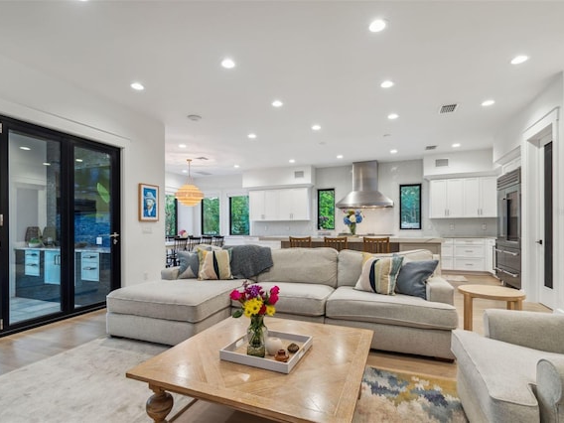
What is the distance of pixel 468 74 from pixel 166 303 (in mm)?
4084

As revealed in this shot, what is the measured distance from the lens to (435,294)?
2735mm

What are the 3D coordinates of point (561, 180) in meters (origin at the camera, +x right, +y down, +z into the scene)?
(3.10, -0.35, 3.44)

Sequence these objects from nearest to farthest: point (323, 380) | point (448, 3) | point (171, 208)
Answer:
1. point (323, 380)
2. point (448, 3)
3. point (171, 208)

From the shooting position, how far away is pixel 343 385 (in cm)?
142

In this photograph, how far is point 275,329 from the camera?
2.14 m

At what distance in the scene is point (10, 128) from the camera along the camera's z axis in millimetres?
3120

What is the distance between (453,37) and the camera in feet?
9.09

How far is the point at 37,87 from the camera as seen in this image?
3.28 m

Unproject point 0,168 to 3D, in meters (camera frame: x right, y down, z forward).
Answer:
(-2.91, -0.45, 3.02)

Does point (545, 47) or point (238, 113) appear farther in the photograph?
point (238, 113)

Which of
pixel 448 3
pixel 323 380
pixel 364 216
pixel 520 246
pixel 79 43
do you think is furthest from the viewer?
pixel 364 216

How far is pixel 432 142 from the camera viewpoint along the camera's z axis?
6.35 meters

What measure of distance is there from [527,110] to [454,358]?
3868 mm

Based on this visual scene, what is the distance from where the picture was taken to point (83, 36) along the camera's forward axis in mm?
2657

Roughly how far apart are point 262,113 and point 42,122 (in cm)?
281

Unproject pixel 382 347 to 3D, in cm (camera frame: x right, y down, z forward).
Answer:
(88, 119, 267)

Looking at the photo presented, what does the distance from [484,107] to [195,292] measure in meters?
4.73

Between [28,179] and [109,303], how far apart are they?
5.92 ft

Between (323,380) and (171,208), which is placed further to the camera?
(171,208)

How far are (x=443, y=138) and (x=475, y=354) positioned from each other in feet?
17.9

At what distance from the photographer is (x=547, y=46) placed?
296 cm

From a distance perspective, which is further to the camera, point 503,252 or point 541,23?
point 503,252
